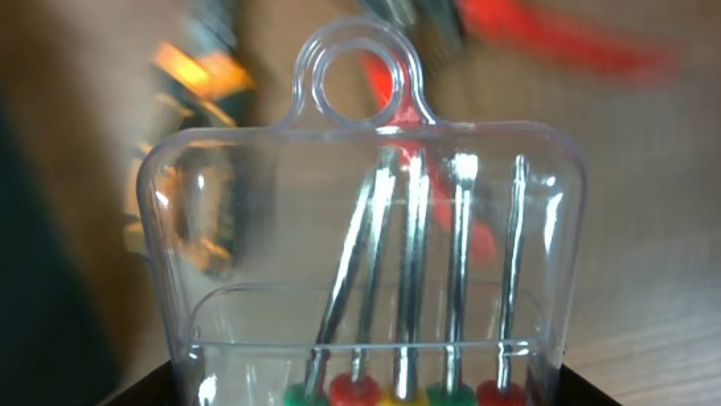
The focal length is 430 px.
### What's the distance from my viewpoint to point (605, 349) in millimetres? Leave out the unit.
202

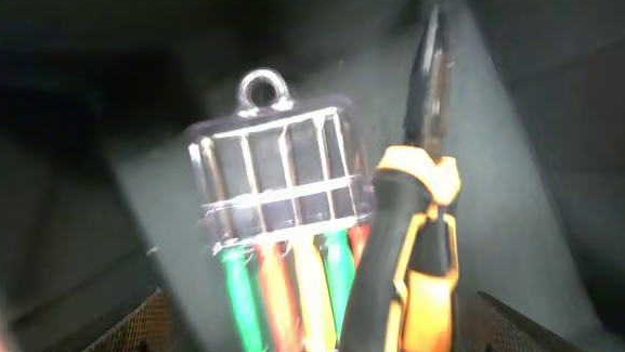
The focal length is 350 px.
### What's the distance from my viewpoint to point (280, 132) in millimetres? Leave out the unit.
150

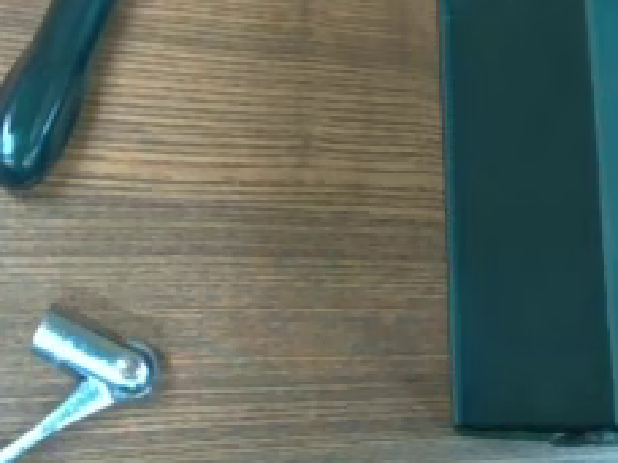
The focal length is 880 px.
### What's the distance from my viewpoint to point (25, 109) in millimetres? Leave out the unit.
241

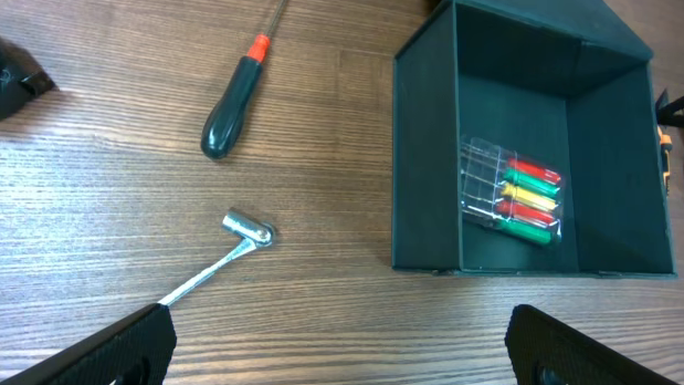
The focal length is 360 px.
### What's the distance from my viewpoint to point (164, 83) in millimetres? Leave out the unit.
244

